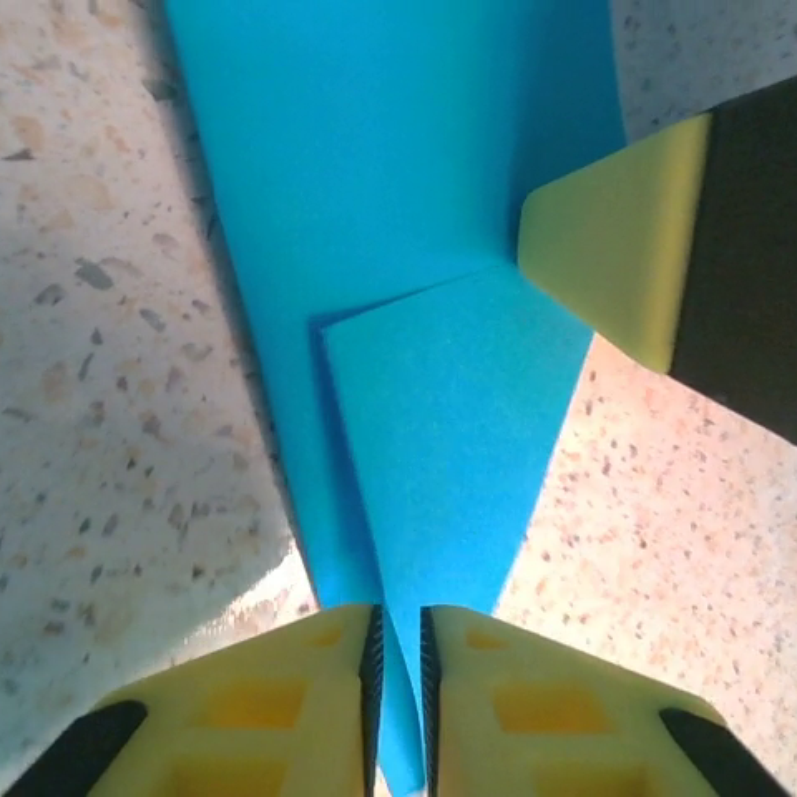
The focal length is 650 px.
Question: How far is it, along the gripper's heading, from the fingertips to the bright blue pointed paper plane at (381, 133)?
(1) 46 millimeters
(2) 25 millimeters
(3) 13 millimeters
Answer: 1

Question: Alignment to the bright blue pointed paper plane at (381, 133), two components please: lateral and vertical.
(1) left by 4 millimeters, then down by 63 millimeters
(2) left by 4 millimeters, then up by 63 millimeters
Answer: 2

